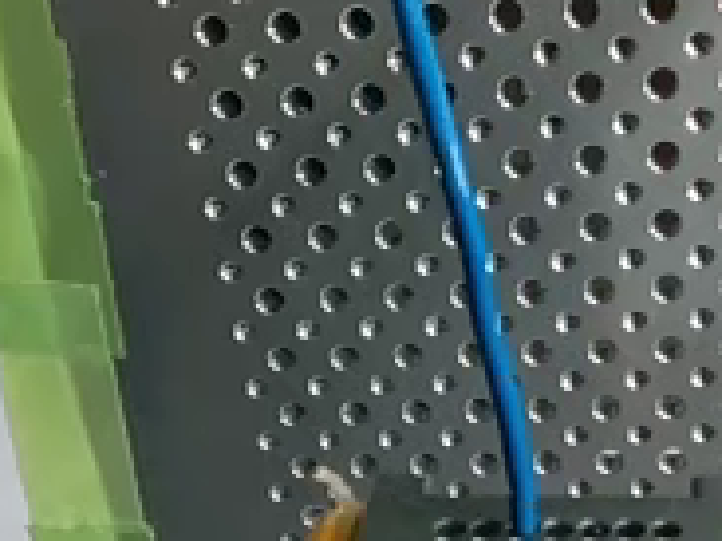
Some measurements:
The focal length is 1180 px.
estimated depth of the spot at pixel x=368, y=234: 353 millimeters.
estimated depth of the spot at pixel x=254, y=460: 395 millimeters.
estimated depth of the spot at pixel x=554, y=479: 376 millimeters.
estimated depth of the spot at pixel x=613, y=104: 321 millimeters.
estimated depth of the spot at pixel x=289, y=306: 368 millimeters.
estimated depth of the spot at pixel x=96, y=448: 406 millimeters.
